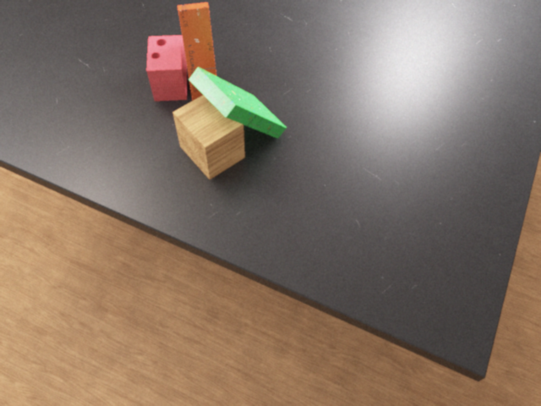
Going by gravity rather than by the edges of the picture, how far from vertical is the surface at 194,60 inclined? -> approximately 13°
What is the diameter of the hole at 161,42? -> approximately 0.7 inches
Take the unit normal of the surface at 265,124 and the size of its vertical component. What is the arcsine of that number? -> approximately 0°
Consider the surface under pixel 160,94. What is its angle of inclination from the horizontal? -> approximately 90°
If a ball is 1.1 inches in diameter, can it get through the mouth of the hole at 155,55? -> no
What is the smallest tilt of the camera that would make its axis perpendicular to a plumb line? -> approximately 59°
